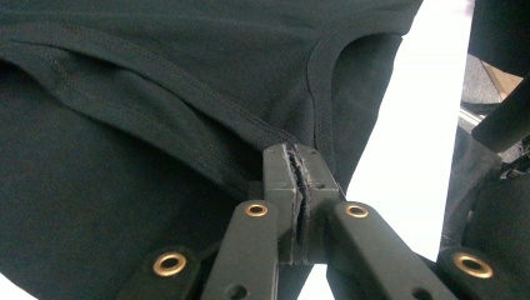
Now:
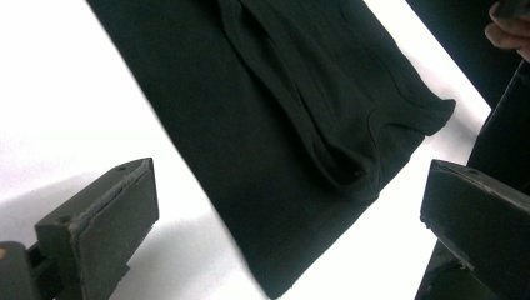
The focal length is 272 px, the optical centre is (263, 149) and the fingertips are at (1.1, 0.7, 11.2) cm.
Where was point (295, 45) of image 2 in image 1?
[166, 53]
